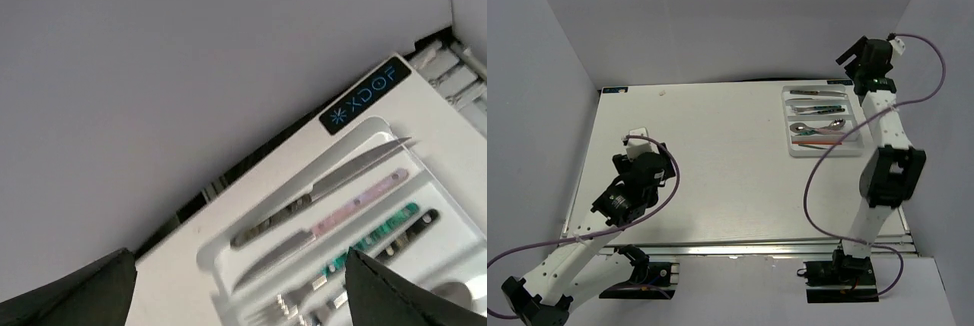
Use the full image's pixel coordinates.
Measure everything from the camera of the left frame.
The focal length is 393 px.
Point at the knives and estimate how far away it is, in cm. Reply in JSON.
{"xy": [336, 185], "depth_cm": 42.8}
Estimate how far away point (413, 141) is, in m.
0.399
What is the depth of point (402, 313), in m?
0.094
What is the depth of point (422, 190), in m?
0.382
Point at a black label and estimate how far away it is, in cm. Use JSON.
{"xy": [368, 94], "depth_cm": 43.9}
